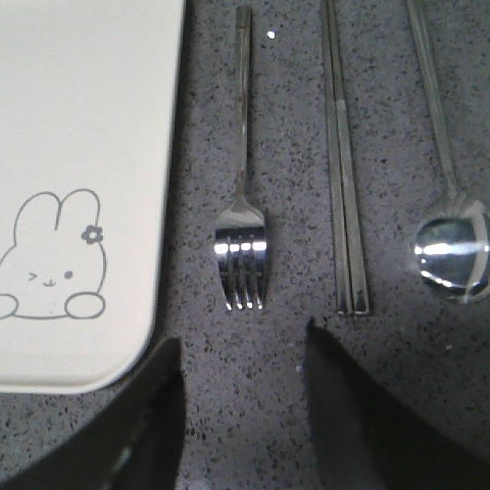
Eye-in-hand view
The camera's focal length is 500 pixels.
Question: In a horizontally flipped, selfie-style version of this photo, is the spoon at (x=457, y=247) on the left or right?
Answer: Left

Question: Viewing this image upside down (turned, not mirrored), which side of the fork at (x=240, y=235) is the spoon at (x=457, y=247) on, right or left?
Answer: Left

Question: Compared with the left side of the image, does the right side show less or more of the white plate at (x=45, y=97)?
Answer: Less

